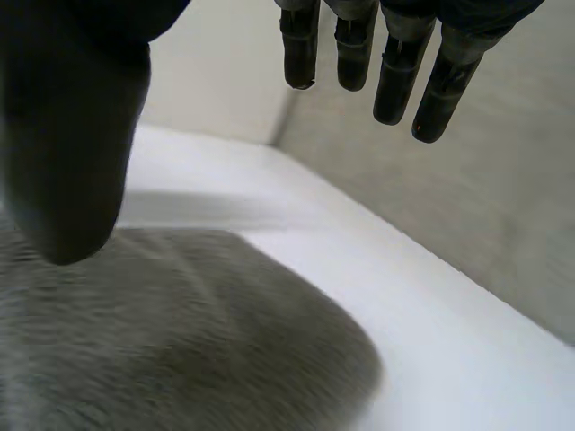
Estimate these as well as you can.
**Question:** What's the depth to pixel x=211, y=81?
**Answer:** Somewhere near 764 millimetres.

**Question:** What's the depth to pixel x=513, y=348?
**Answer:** Somewhere near 444 millimetres.

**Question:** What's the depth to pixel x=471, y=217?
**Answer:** Somewhere near 616 millimetres.

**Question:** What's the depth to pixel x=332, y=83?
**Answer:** Somewhere near 839 millimetres.

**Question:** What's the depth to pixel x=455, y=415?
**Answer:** Somewhere near 291 millimetres.

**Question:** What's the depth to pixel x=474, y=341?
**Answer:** Somewhere near 421 millimetres.

